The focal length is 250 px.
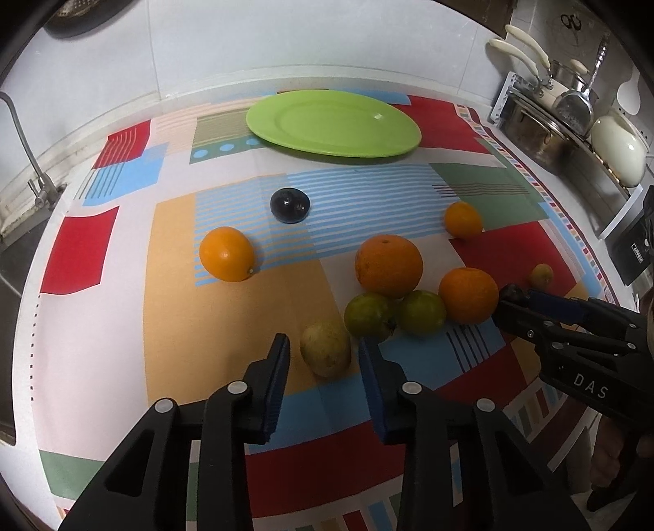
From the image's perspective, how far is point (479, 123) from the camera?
15.74 inches

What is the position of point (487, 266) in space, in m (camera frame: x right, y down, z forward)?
(0.139, -0.009, 0.182)

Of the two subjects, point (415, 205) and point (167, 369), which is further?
point (415, 205)

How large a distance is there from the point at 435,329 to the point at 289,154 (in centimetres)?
21.3

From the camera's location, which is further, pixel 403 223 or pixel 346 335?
pixel 403 223

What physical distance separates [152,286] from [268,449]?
130 mm

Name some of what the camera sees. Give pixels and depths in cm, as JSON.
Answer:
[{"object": "patterned tablecloth", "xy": [229, 326], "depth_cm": 13.9}, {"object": "green plate", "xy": [333, 121], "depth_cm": 28.0}, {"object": "pale yellow-green oval fruit", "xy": [325, 352], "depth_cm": 10.7}]

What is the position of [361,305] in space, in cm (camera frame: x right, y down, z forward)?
(1.9, 1.5, 12.9)

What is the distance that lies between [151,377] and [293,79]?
422mm

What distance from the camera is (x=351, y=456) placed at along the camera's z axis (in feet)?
0.349

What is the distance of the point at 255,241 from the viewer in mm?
173

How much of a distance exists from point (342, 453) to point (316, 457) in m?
0.014

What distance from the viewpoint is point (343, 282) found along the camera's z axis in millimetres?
162

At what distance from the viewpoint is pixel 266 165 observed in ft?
0.731

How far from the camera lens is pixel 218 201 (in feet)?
0.631

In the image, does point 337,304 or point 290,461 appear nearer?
point 290,461

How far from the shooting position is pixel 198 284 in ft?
0.495

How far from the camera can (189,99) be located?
272 millimetres
